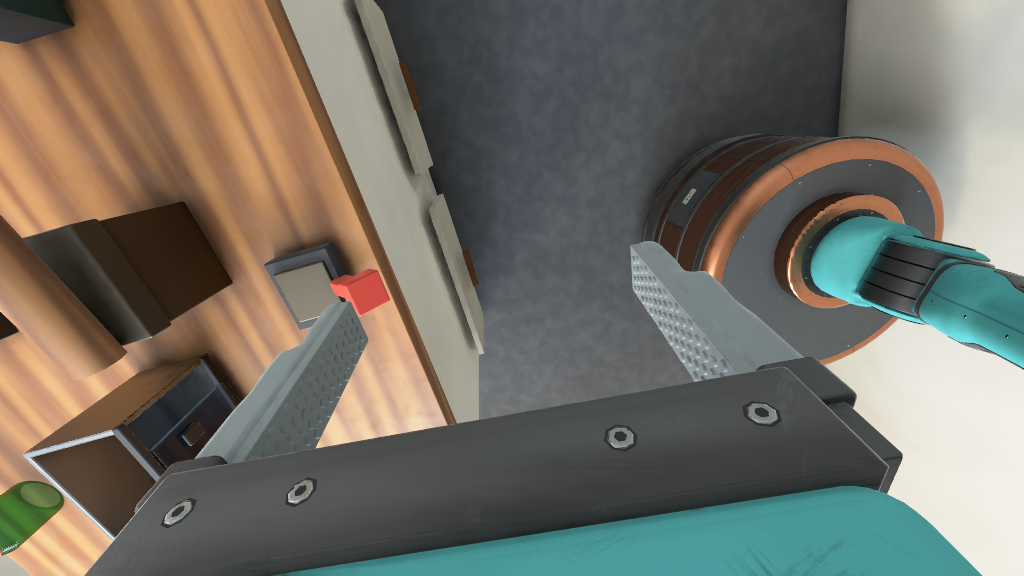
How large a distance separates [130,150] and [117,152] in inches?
0.50

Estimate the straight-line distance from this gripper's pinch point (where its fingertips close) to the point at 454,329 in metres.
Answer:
0.753

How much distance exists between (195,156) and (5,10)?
0.452 ft

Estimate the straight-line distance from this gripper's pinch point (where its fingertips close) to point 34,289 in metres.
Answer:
0.344

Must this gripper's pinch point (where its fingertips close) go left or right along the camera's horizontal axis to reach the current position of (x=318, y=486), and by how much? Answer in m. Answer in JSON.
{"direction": "left", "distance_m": 0.023}

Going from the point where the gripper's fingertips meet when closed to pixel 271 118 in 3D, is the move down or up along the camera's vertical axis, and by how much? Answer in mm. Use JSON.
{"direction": "up", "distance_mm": 169}

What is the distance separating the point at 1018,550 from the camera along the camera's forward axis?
1.031 meters

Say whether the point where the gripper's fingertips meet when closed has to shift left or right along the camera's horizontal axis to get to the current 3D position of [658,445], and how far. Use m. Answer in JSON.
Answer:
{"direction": "right", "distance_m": 0.029}

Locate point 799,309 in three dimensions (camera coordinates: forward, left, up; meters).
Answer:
(0.935, -0.707, -0.053)

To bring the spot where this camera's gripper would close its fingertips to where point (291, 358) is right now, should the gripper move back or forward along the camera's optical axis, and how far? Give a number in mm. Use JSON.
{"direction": "back", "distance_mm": 33}

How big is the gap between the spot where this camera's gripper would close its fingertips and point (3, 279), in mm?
348

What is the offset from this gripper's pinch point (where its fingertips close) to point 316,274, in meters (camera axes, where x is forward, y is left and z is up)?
(0.253, 0.201, 0.017)

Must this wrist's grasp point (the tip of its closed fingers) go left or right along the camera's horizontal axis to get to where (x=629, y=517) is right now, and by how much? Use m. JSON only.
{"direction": "right", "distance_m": 0.023}

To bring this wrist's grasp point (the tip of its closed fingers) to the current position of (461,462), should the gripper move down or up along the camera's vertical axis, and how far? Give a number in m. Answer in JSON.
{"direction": "down", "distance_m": 0.024}

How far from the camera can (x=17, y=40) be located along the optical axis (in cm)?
32.8

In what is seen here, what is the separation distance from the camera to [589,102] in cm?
112.4

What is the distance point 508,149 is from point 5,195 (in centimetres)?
97.7

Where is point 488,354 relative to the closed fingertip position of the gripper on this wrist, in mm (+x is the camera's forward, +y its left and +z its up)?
(1271, 80, -246)

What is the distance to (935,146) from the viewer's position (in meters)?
0.965

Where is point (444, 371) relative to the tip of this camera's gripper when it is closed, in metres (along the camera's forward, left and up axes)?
(0.545, 0.116, -0.151)
